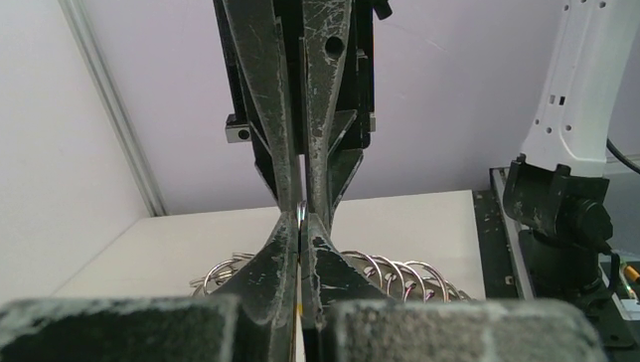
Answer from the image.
Give the range difference of the point at [145, 99] relative to the point at [626, 49]. Measure in inches. -> Around 19.8 inches deeper.
Report the point-to-point distance between the point at [145, 99] and the point at [626, 49]. Measure in inches. -> I'd say 31.9 inches.
Which would the camera see as farther away: the point at [243, 202] or the point at [450, 184]? -> My answer is the point at [243, 202].
What's the depth of the point at [183, 48] in this frame in inches? -> About 32.0 inches from the camera.
